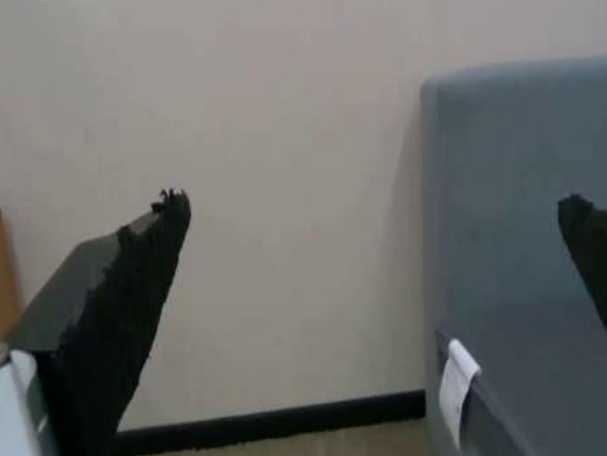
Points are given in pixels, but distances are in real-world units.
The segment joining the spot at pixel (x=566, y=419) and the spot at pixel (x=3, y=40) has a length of 102.9 centimeters.
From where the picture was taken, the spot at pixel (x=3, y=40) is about 85.2 centimeters away.
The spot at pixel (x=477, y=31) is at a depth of 84.7 centimeters.
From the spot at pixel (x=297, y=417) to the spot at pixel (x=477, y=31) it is 73.2 centimeters.
